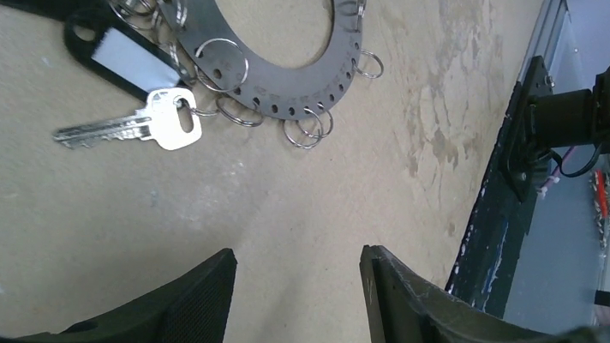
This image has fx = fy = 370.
**Determine the left-right offset of the silver key at (152, 123) from the fingertips. Give it in cm. Round it.**
6 to the left

**Ignoring left-right and up-down, how far ahead of the fingers along the approach axis is the silver key at (152, 123)? Give it in cm. Round it. Just the number.**
4

